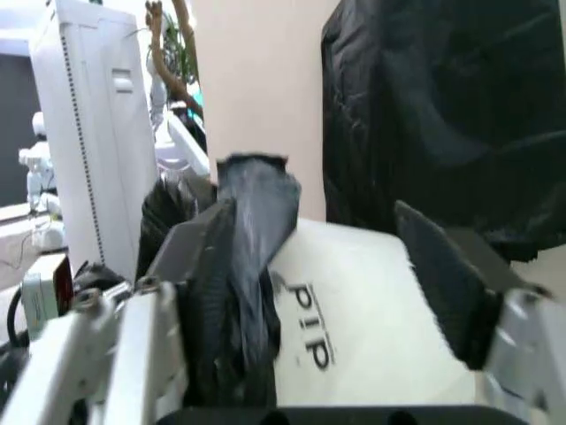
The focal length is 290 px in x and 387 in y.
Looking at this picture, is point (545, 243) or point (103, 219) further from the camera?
point (103, 219)

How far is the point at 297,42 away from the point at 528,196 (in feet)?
1.414

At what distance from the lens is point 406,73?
40.4 cm

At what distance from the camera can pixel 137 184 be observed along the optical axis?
1.295 meters

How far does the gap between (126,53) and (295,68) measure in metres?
0.985

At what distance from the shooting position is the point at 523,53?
1.063 ft

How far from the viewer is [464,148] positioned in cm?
37.2

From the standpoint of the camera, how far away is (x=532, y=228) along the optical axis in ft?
1.095

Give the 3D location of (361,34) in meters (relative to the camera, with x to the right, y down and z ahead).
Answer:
(0.127, -0.208, 0.447)

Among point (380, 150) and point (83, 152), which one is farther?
point (83, 152)

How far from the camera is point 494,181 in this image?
1.163 ft

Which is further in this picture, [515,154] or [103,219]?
[103,219]

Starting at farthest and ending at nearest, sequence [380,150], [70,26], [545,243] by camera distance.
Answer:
[70,26] → [380,150] → [545,243]

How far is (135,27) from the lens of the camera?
4.120ft

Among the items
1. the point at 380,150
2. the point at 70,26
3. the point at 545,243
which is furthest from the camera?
the point at 70,26

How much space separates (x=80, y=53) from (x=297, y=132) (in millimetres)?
998

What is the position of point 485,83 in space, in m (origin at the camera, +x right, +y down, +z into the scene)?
(0.252, -0.119, 0.350)

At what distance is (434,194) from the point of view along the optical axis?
39.9 centimetres

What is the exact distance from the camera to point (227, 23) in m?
0.701

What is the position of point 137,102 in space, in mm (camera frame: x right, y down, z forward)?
(-633, -372, 1278)

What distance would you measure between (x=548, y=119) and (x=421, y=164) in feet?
0.442

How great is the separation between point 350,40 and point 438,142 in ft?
0.612

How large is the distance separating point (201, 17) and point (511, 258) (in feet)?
2.538
